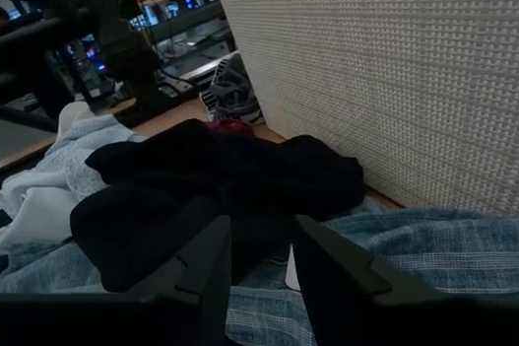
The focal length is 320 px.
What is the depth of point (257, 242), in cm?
19.0
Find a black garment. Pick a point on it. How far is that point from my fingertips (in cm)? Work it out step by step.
Where the fingertips would meet: pixel (262, 226), depth ≈ 10.9 cm
Black garment: pixel (196, 174), depth ≈ 21.4 cm
Forward = object depth - fingertip depth = 21.4 - 10.9 = 10.5 cm
Right of the fingertips ≈ -3.4 cm
Down from the fingertips ≈ -1.7 cm
Total distance = √(forward² + right² + down²) = √(10.5² + (-3.4)² + (-1.7)²) = 11.2 cm
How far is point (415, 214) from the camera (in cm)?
19.8
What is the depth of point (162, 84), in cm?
71.4
